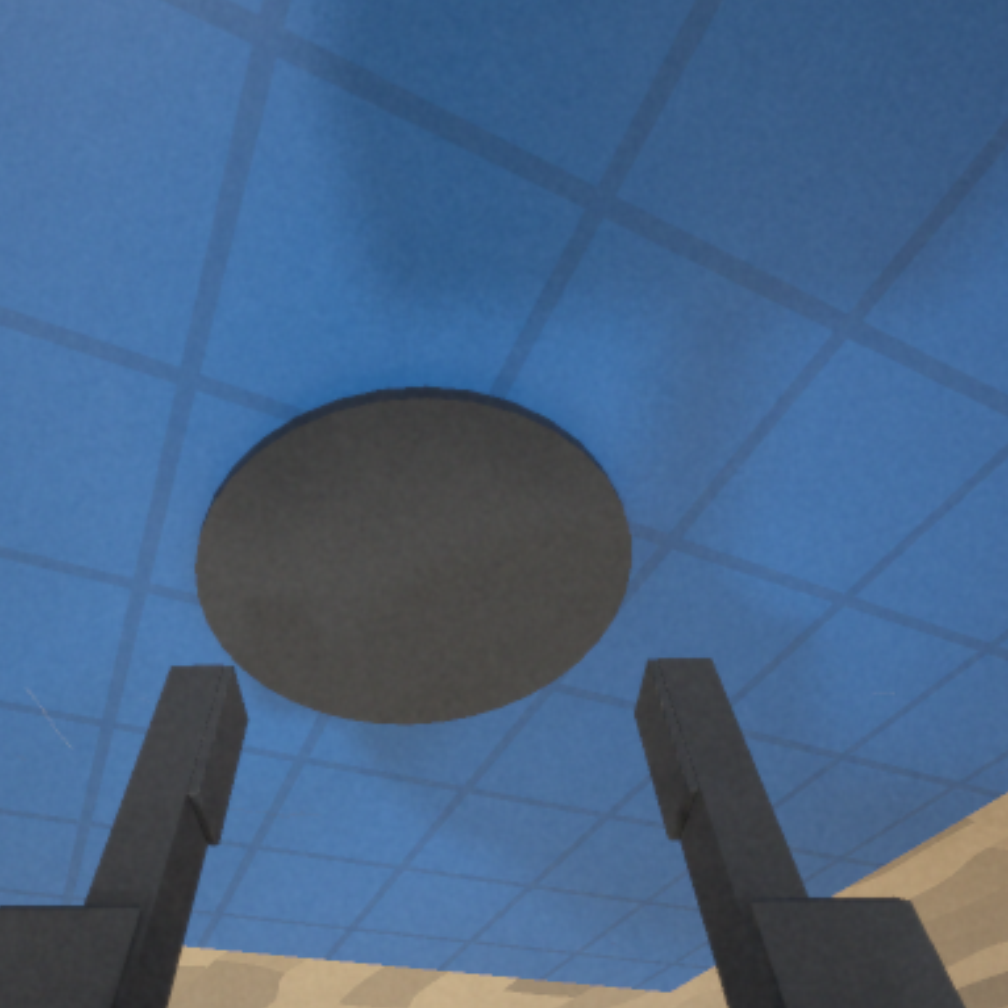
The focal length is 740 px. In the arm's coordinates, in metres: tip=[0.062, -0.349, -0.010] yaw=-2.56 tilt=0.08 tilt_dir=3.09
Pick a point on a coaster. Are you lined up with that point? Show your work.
Coaster: at (411, 556)
Where the gripper would land: (427, 571)
Offset right in the picture ≈ -0.003 m
Offset up in the picture ≈ 0.004 m
Picture right, in the arm's axes = (cos(yaw), sin(yaw)) = (cos(-2.56), sin(-2.56)) = (-0.836, -0.549)
Picture up, in the arm's axes = (-sin(yaw), cos(yaw)) = (0.549, -0.836)
Move = offset right · picture right + offset up · picture up = -0.003 · (-0.836, -0.549) + 0.004 · (0.549, -0.836) = (0.005, -0.002) m
New position = tip + move = (0.062, -0.349) + (0.005, -0.002) = (0.067, -0.351) m
Distance to move = √(0.005² + (-0.002)²) = 0.005 m
Lined up (within 0.02 m)? 0.005 < 0.02, so yes
